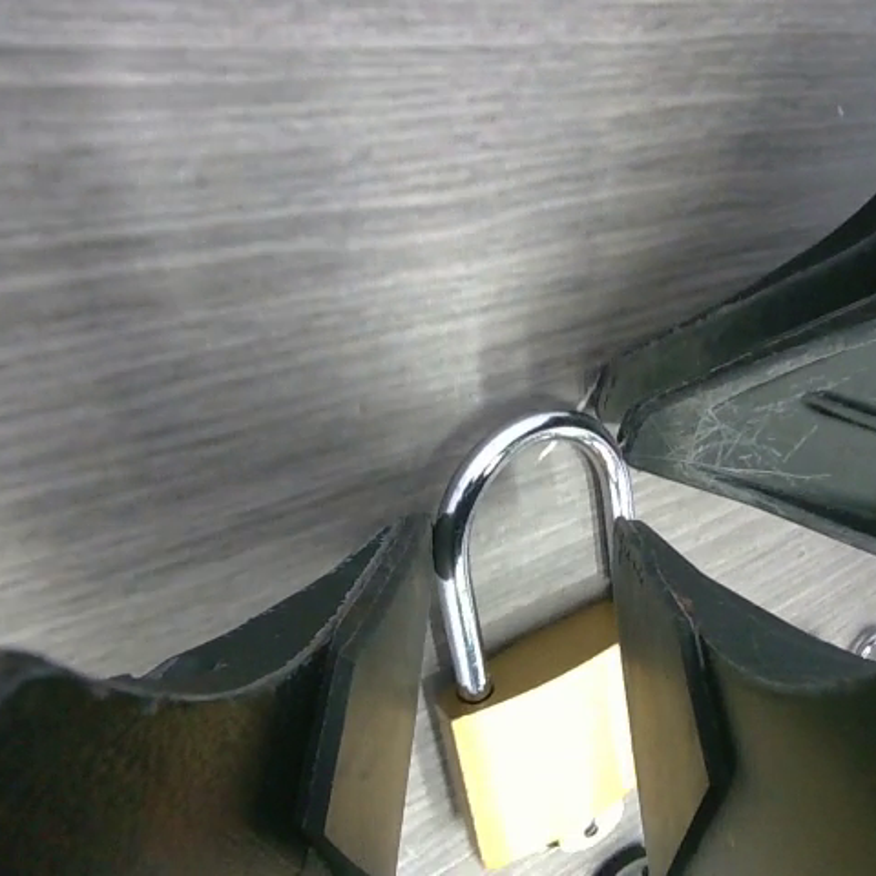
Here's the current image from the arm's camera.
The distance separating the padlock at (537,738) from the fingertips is 0.057 metres.
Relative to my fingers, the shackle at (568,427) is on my right.
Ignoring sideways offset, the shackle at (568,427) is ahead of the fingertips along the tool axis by 0.024 metres.
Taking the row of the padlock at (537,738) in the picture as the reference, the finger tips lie above it.
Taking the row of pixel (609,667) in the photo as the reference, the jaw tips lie above it.
